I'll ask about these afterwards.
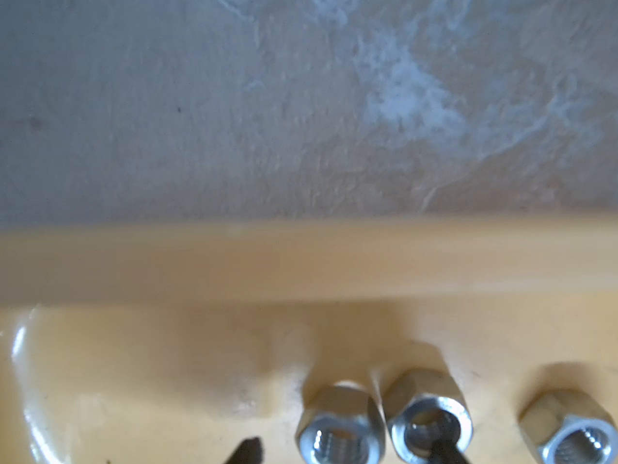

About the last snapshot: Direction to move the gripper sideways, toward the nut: right.
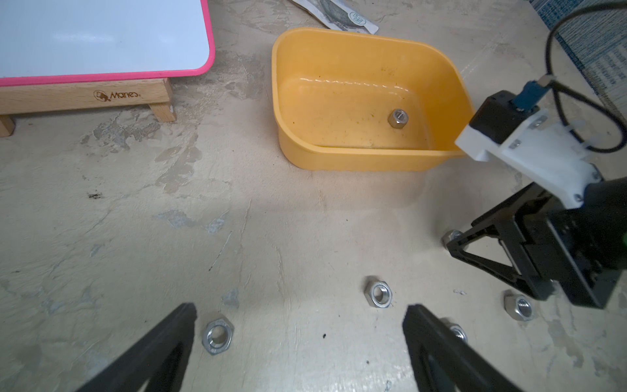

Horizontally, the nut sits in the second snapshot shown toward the right.
